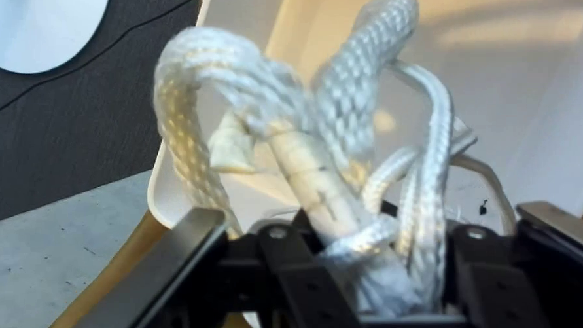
camera-to-pixel [579, 182] distance (mm) = 329
pixel [116, 106] camera depth (mm) = 1365
depth to pixel [290, 21] (mm) = 496
depth difference (pixel [69, 66] farther than pixel [247, 16]) (mm) = 936
lens-to-pixel [317, 63] distance (mm) = 496
depth to pixel [79, 161] (mm) = 1413
dist pixel [79, 161] to pixel [247, 16] (mm) = 1156
